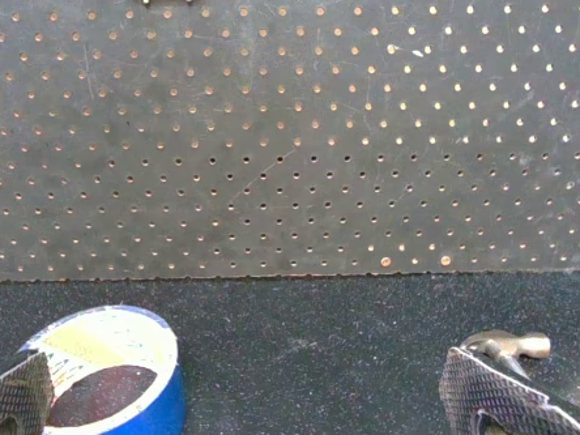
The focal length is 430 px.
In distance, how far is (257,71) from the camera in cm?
29.8

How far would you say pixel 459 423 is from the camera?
95 millimetres

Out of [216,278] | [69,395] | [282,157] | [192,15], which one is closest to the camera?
[69,395]

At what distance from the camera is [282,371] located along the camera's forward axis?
0.908 feet

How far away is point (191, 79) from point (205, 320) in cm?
17.5

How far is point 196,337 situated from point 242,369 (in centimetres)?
4.4

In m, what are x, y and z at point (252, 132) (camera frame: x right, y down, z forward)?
(-0.028, -0.062, 0.314)

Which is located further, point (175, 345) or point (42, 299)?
point (42, 299)

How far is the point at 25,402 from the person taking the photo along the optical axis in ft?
0.263

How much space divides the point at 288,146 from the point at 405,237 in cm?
12.4

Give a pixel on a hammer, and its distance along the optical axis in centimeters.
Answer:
(504,345), 28.8 centimeters

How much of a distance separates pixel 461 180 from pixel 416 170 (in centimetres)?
3.8

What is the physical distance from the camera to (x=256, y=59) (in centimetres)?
29.4

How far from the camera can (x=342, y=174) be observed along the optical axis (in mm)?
333

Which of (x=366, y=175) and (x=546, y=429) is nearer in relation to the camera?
(x=546, y=429)

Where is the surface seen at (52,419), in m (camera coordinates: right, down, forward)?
(-0.140, 0.120, 0.237)

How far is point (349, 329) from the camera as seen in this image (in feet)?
1.028

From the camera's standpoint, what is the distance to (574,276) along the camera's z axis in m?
0.382

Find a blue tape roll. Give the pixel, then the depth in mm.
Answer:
(112,379), 265 mm
